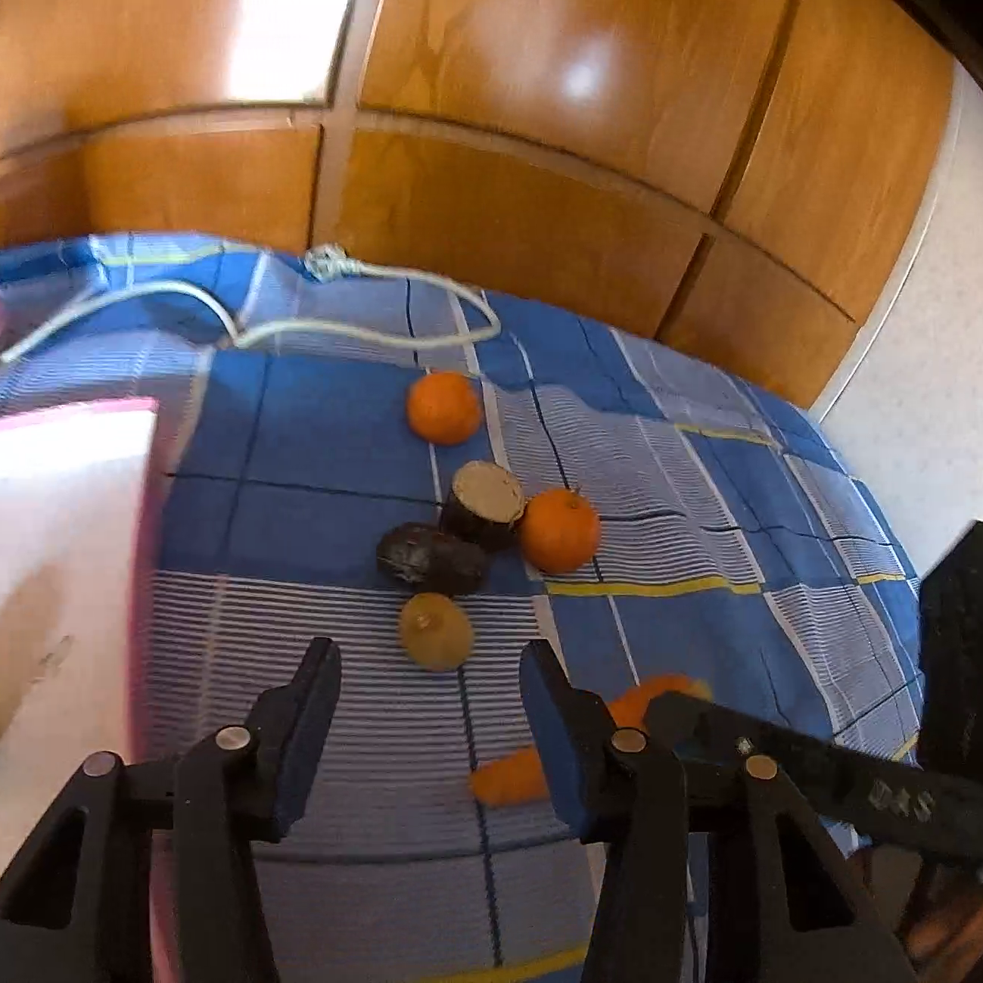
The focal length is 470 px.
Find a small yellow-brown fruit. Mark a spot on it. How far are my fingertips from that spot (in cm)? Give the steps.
Where the fingertips would meet: pixel (427, 647), depth ≈ 13.1 cm
Small yellow-brown fruit: pixel (437, 632), depth ≈ 15.4 cm
Ahead = object depth - fingertip depth = 15.4 - 13.1 = 2.3 cm
Right of the fingertips ≈ 0.3 cm
Down from the fingertips ≈ 0.1 cm
Total distance = √(ahead² + right² + down²) = √(2.3² + 0.3² + 0.1²) = 2.3 cm
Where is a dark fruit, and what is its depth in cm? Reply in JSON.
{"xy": [433, 558], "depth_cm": 16.8}
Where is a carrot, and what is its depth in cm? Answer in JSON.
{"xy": [508, 779], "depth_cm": 12.8}
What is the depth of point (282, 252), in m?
0.342
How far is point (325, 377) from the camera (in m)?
0.248
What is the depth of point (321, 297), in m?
0.319
